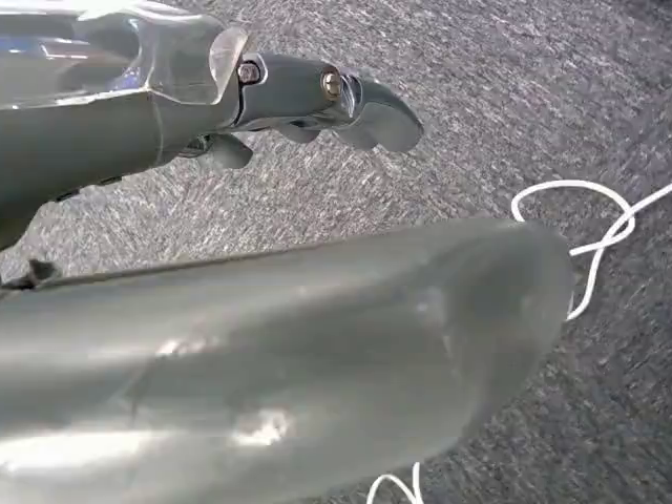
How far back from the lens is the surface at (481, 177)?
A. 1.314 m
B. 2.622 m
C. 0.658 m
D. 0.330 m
C. 0.658 m
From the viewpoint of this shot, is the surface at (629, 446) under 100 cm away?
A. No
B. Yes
B. Yes
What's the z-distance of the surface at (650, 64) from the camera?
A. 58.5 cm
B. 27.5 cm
A. 58.5 cm
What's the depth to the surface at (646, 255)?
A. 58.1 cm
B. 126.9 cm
A. 58.1 cm
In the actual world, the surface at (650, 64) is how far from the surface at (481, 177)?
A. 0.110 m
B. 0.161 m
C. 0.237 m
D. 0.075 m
C. 0.237 m
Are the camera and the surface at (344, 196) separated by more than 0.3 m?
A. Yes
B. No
A. Yes
